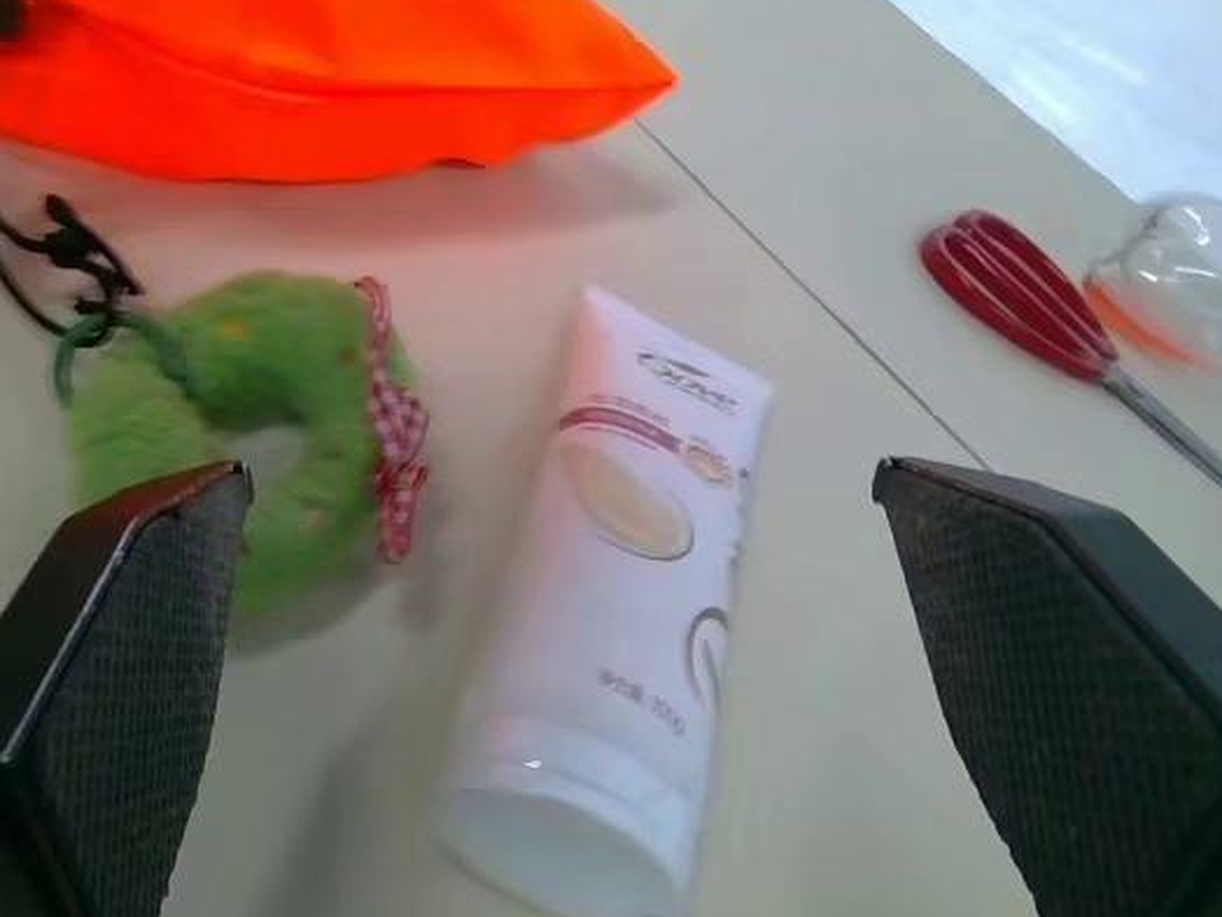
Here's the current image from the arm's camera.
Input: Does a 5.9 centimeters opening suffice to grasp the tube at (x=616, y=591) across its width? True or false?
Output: true
